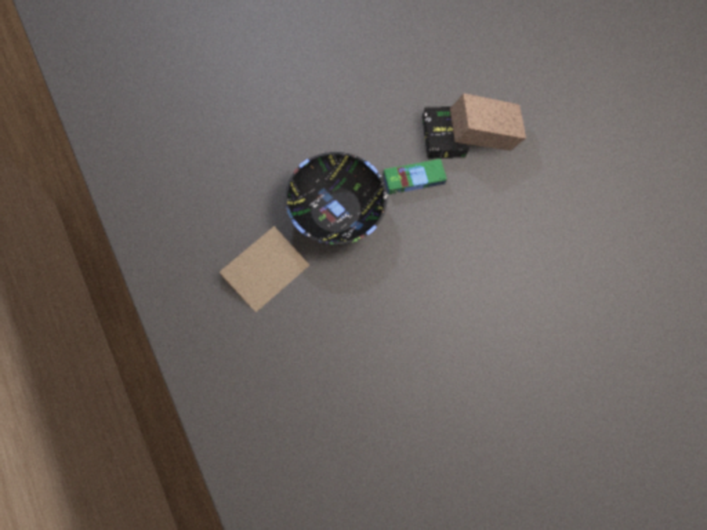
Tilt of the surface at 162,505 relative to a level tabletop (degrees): 89°
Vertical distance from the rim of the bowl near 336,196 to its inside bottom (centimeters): 3 cm
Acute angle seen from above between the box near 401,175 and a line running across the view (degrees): 13°
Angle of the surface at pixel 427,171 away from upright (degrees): 90°
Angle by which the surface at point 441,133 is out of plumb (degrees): 90°
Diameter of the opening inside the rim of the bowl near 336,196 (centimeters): 12 cm
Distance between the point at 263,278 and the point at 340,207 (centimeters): 13 cm
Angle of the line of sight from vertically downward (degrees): 19°
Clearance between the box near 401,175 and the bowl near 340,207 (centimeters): 2 cm
